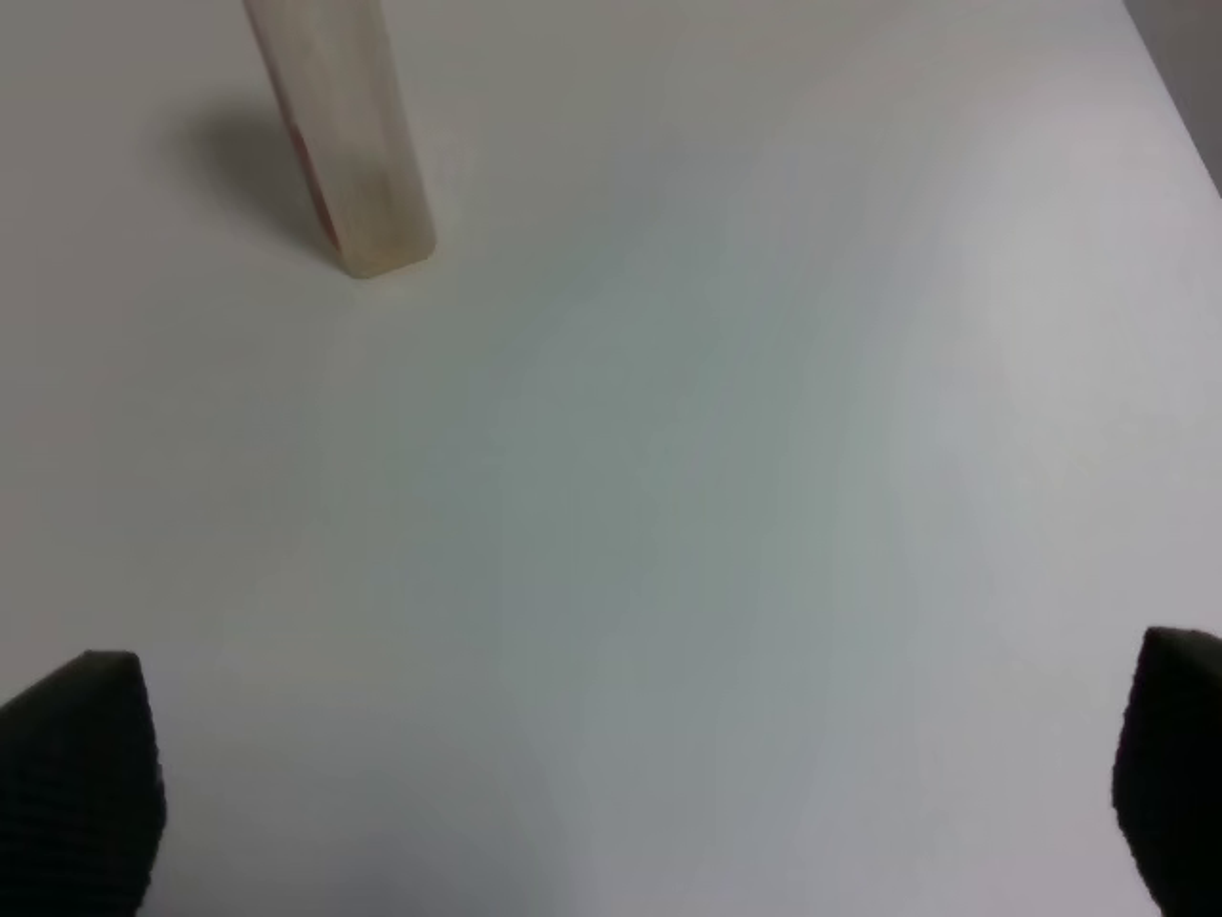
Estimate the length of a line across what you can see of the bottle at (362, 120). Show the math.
Real span ≈ 4.5 cm
Edge pixels: (292, 144), (403, 107)
Apparent span = √((403 - 292)² + (144 - 107)²) = 117 px
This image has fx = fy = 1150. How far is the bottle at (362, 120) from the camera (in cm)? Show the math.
Depth = focal length × real span / apparent span = 1150 × 4.5 / 117 = 44.2 cm
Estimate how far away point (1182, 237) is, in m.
0.53
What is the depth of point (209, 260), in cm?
53.7
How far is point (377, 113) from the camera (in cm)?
44.5
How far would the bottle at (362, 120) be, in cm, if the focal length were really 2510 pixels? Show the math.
Depth = focal length × real span / apparent span = 2510 × 4.5 / 117 = 96.5 cm
